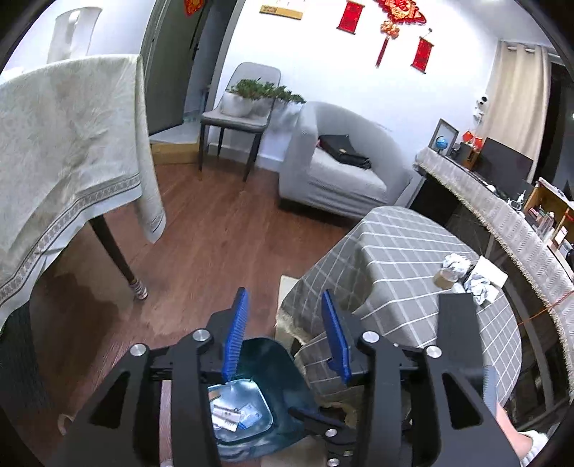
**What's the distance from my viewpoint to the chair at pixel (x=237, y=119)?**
Roughly 1169 mm from the viewpoint.

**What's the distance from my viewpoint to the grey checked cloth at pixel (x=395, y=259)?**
Roughly 309 mm from the viewpoint.

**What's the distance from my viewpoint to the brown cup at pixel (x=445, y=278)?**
Roughly 277 mm from the viewpoint.

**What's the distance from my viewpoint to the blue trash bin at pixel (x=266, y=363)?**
Roughly 468 mm from the viewpoint.

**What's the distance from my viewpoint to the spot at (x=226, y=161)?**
Roughly 1656 mm from the viewpoint.

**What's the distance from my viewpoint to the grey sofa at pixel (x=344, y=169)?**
Roughly 1154 mm from the viewpoint.

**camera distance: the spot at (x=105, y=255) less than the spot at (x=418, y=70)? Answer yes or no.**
Yes.

